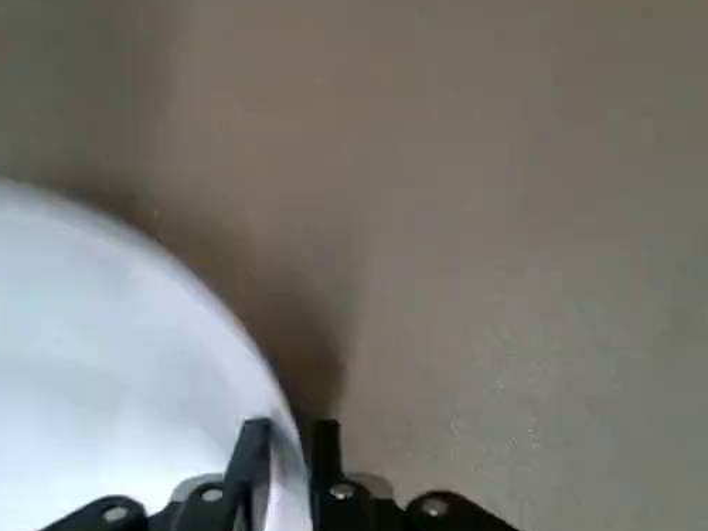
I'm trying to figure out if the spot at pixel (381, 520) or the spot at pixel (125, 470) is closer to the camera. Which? The spot at pixel (381, 520) sits closer.
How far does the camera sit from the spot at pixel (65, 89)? Roughly 145 millimeters from the viewpoint.
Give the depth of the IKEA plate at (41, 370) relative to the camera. The camera is 139 millimeters from the IKEA plate at (41, 370).
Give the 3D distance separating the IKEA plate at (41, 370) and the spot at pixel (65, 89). Approximately 76 millimeters.
